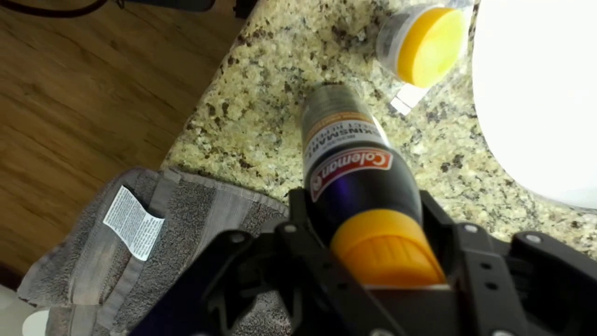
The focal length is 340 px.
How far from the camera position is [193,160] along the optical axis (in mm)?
313

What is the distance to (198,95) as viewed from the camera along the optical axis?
1.196 metres

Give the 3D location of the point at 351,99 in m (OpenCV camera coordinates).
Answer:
(0.034, -0.044, 0.217)

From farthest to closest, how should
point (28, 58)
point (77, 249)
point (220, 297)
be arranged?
1. point (28, 58)
2. point (77, 249)
3. point (220, 297)

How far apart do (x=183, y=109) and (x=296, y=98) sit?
3.415ft

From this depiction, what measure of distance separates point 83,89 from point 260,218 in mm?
1212

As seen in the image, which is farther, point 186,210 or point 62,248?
point 62,248

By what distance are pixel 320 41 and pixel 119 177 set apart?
23.9cm

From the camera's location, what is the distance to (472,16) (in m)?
0.246

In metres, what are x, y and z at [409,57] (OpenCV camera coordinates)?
(0.055, -0.055, 0.169)

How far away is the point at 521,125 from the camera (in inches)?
11.02

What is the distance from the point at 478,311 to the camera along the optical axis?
7.6 cm

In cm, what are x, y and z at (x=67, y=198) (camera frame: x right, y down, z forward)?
(-95.7, 11.8, 142.3)

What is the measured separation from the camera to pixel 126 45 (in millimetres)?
1149

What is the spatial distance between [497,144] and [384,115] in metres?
0.101

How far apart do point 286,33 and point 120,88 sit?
1.151 m

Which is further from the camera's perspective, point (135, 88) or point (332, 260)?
point (135, 88)

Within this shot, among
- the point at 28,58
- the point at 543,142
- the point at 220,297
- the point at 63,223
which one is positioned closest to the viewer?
the point at 220,297

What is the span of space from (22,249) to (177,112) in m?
1.050

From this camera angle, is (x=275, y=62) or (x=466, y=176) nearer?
(x=275, y=62)

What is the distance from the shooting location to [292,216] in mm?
136

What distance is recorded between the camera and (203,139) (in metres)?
0.302

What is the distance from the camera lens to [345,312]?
76mm
